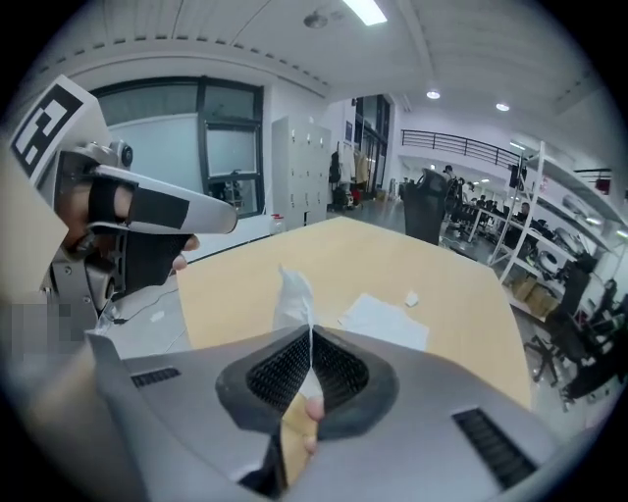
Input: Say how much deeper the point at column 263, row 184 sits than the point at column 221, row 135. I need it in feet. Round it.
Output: 2 ft
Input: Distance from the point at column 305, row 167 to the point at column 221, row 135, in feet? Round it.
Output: 4 ft
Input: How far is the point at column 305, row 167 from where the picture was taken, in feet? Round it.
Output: 6 ft
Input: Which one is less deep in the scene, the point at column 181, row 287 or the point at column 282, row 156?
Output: the point at column 181, row 287
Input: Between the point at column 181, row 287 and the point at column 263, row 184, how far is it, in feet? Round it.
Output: 8 ft
